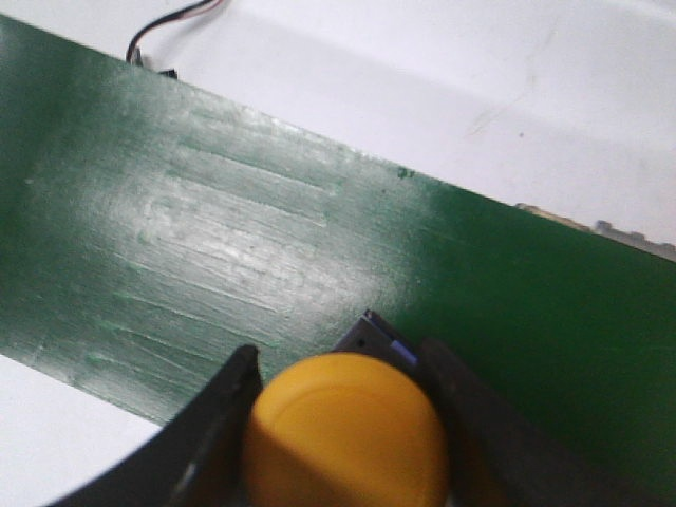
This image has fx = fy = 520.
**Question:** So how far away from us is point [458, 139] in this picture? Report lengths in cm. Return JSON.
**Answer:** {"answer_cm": 30.5}

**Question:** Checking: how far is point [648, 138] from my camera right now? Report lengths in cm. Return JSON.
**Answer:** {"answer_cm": 29.6}

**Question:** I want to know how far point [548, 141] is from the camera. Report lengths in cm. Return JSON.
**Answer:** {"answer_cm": 30.0}

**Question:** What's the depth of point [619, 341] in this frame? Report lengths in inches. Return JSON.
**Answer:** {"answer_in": 8.5}

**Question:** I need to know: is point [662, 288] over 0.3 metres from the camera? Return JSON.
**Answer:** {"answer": false}

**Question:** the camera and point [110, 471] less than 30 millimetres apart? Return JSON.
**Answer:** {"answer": false}

